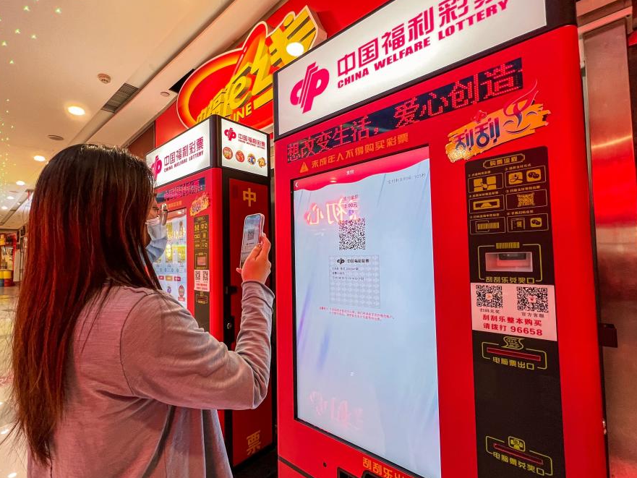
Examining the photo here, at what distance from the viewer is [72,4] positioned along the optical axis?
2.69 m

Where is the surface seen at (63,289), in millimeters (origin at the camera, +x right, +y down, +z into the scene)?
(-571, 113, 790)

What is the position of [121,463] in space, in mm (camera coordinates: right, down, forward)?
(-450, 510, 812)

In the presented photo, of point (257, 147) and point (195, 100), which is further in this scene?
point (195, 100)

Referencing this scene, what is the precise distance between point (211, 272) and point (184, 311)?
48.2 inches

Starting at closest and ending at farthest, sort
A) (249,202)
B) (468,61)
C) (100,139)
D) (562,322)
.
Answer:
(562,322), (468,61), (249,202), (100,139)

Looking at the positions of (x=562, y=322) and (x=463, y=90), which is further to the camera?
(x=463, y=90)

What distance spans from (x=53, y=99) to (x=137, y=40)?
174 centimetres

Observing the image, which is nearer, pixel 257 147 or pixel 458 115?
pixel 458 115

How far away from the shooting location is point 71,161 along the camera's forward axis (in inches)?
33.2

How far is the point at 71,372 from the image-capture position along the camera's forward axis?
0.78 meters

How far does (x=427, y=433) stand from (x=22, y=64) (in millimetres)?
4584

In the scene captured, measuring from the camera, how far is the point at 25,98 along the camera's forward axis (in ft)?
13.2

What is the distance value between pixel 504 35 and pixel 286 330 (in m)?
1.12

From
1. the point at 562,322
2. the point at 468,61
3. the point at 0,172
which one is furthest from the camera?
the point at 0,172

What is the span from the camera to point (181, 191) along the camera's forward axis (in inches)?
89.4

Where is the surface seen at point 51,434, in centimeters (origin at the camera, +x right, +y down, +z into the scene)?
(-61, 45, 81)

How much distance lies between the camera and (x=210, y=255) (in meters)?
2.04

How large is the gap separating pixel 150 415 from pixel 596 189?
4.43 feet

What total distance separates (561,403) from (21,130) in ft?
21.9

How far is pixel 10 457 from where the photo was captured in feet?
8.83

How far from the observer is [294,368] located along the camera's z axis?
51.8 inches

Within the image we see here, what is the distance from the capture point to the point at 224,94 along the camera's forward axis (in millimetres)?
3108
